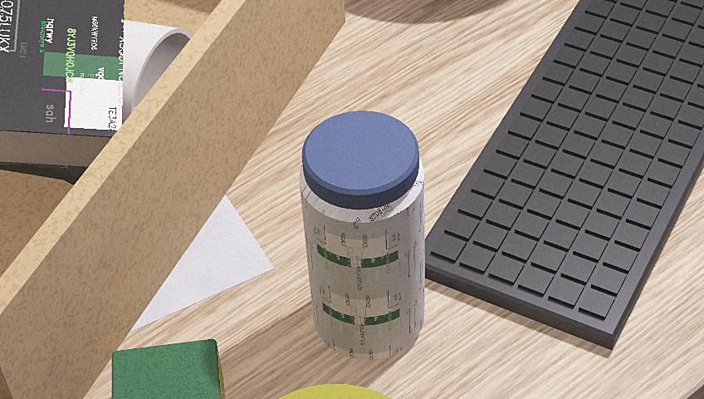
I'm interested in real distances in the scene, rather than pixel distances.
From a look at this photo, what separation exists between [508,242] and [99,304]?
245mm

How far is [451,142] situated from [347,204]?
9.06 inches

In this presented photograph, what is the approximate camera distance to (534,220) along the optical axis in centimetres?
83.4

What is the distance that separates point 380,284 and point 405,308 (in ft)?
0.112

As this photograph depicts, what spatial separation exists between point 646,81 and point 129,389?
405 millimetres

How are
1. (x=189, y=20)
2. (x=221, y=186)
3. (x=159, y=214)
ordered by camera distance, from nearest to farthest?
1. (x=159, y=214)
2. (x=221, y=186)
3. (x=189, y=20)

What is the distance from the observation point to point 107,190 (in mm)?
735

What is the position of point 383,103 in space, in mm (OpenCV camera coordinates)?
(21, -66, 933)

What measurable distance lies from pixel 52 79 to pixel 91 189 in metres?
0.104

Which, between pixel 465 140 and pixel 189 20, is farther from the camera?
pixel 189 20

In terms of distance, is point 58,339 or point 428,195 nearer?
point 58,339

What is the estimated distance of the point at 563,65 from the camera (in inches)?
36.64

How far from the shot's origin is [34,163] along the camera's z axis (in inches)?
31.46

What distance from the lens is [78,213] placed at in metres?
0.714

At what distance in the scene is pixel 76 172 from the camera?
847 millimetres

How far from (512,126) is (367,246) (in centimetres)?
21.7

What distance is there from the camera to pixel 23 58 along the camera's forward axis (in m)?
0.803

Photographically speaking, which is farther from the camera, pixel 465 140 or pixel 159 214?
pixel 465 140

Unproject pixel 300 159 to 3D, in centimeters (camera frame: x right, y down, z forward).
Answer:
(-3.4, -2.7, 90.1)

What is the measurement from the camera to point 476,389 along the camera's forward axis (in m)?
0.774

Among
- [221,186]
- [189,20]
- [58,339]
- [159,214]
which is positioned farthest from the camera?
[189,20]

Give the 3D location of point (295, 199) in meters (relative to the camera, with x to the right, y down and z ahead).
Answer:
(-0.036, 0.000, 0.877)

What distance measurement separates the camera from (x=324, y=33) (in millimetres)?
960
